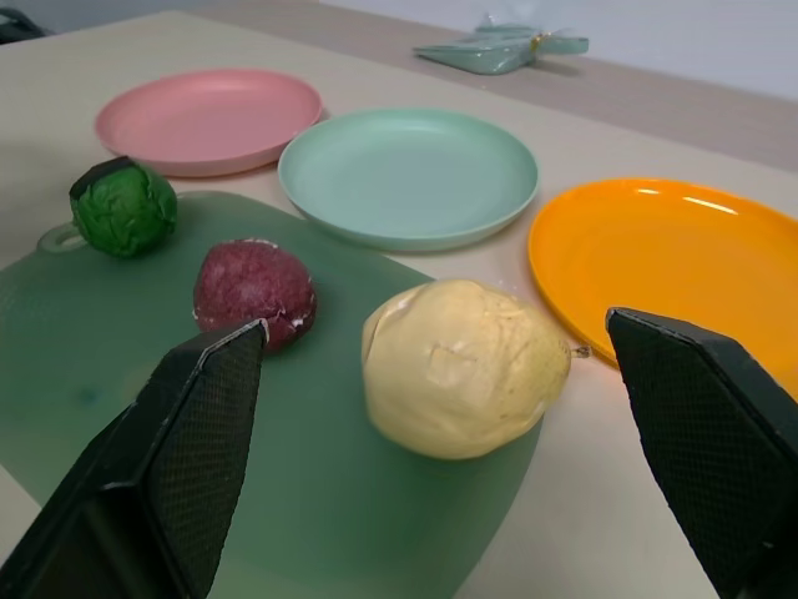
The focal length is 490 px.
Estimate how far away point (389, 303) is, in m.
0.20
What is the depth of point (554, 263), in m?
0.31
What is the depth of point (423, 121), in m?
0.43
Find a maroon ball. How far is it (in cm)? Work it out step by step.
Pixel: (251, 280)
Edges: (200, 273), (314, 313)
Apparent size = √((314 - 200)² + (313 - 273)²) = 121 px
True size ≈ 5.8 cm
Depth = focal length × true size / apparent size = 490 × 5.8 / 121 = 23.5 cm
